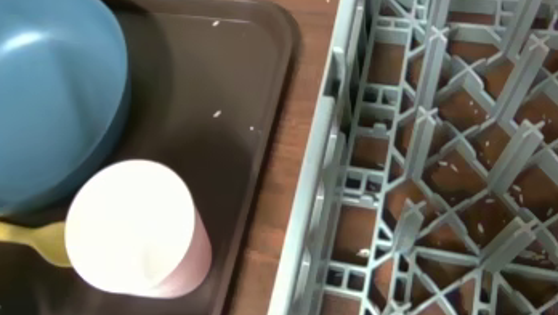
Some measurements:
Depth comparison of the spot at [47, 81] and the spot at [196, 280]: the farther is the spot at [47, 81].
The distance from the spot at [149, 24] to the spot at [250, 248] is 223 millimetres.
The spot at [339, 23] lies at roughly 306 millimetres from the camera.
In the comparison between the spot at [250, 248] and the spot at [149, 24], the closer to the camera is the spot at [250, 248].
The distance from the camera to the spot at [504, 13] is 394 millimetres.
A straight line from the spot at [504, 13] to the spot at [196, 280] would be 291 millimetres long.
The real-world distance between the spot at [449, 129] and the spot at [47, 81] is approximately 326 millimetres.
